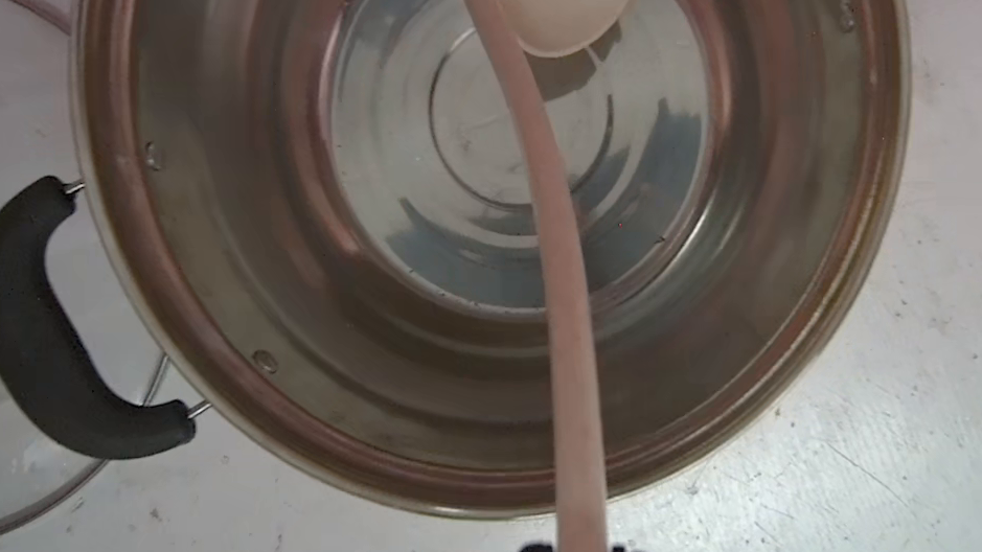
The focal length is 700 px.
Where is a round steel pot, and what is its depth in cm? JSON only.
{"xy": [299, 157], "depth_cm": 30.5}
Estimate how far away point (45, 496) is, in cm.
32.8
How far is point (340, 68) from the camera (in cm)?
32.9
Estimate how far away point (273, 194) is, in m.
0.283
